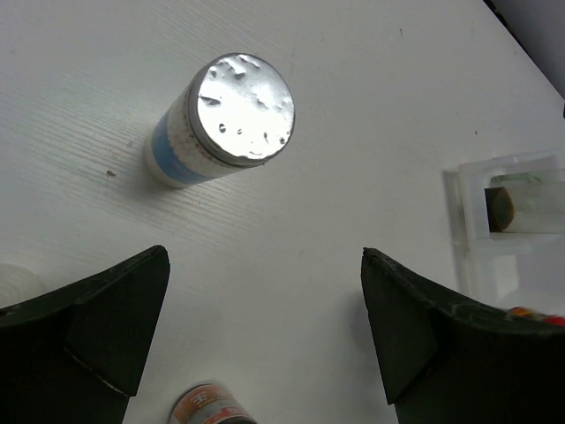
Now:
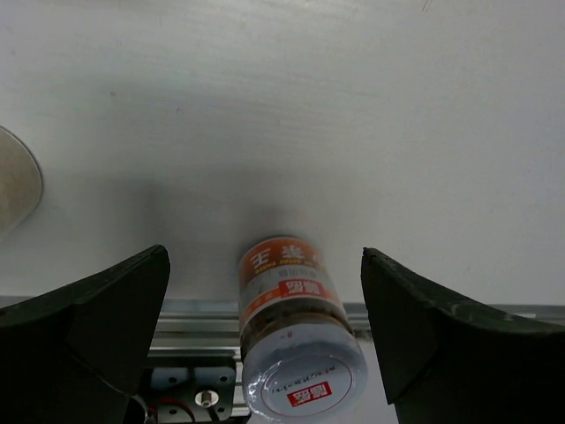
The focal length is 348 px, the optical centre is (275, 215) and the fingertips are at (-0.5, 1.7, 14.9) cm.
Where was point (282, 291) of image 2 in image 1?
[224, 414]
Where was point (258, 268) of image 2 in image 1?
[200, 403]
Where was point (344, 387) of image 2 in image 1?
out of view
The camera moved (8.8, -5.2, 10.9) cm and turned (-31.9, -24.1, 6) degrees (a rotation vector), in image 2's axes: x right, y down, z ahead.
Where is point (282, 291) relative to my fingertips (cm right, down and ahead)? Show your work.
In image 1: (224, 414)
Lens distortion: small
With the camera's turn undone = (224, 414) rotated by (31.9, 24.1, -6) degrees = (383, 199)
Shift in x = 383 - 282 = 101 px
Pixels from centre = 383 - 275 = 108 px
Depth = (focal length * move right - pixels from centre * move ahead) / shift = (348 * 8.8 - 108 * 10.9) / 101 = (3062.4 - 1177.2) / 101 = 1885.2 / 101 = 18.7 cm
Right of the camera = (x - centre x) * depth / focal length = (282 - 275) * 18.7 / 348 = 0.4 cm
Down from the camera = (y - centre y) * depth / focal length = (291 - 215) * 18.7 / 348 = 4.1 cm
Offset = (right, down, depth) - fingertips = (0.4, 4.1, 18.7) - (-0.5, 1.7, 14.9) = (0.9, 2.4, 3.8) cm
If I closed now, would that point be between the fingertips? no
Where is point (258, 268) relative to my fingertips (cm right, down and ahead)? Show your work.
In image 1: (200, 403)
Lens distortion: small
With the camera's turn undone = (200, 403) rotated by (31.9, 24.1, -6) degrees = (360, 190)
Shift in x = 360 - 258 = 102 px
Pixels from centre = 360 - 275 = 85 px
Depth = (focal length * move right - pixels from centre * move ahead) / shift = (348 * 8.8 - 85 * 10.9) / 102 = (3062.4 - 926.5) / 102 = 2135.9 / 102 = 20.9 cm
Right of the camera = (x - centre x) * depth / focal length = (258 - 275) * 20.9 / 348 = -1.0 cm
Down from the camera = (y - centre y) * depth / focal length = (268 - 215) * 20.9 / 348 = 3.2 cm
Offset = (right, down, depth) - fingertips = (-1.0, 3.2, 20.9) - (-0.5, 1.7, 14.9) = (-0.5, 1.5, 6.0) cm
If I closed now, would that point be between the fingertips? no
